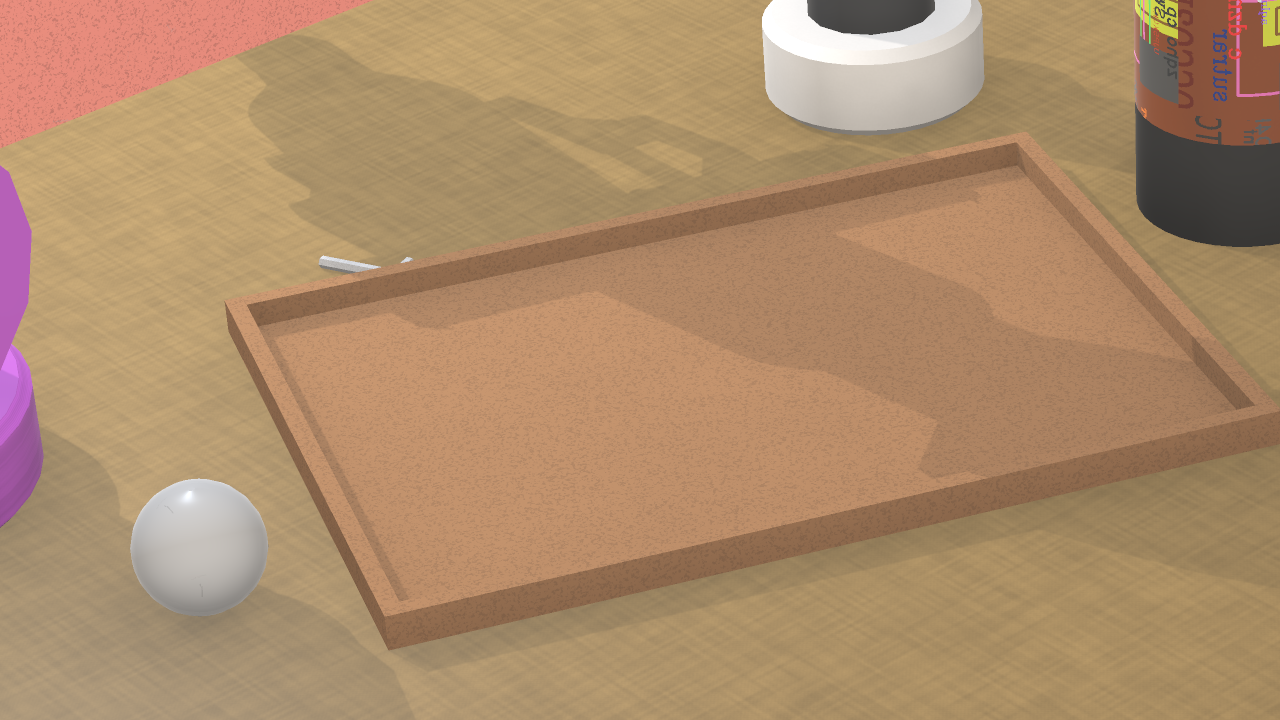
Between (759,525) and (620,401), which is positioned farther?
(620,401)

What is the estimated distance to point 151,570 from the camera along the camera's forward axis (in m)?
1.351

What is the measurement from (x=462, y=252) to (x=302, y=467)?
0.139 m

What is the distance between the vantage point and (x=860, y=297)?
4.966 ft

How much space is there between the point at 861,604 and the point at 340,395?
0.221 metres

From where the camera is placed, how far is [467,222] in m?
1.588

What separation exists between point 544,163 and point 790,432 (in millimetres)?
226

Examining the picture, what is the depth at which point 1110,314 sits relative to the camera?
1.492 metres

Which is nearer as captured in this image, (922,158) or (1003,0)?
(922,158)

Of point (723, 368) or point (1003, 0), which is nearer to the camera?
point (723, 368)

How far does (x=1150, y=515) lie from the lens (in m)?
1.385

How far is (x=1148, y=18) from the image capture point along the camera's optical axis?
151.3cm

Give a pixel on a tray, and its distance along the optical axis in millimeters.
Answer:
(732,385), 1467 millimeters

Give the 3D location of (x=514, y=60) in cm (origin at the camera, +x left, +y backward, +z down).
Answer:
(4.9, -170.2, -11.6)

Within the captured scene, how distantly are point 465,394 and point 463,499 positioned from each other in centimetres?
6.7

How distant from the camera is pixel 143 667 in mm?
1348

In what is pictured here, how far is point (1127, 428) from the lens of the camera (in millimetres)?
1426

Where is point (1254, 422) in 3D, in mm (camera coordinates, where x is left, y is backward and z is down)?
(-198, -1410, 20)
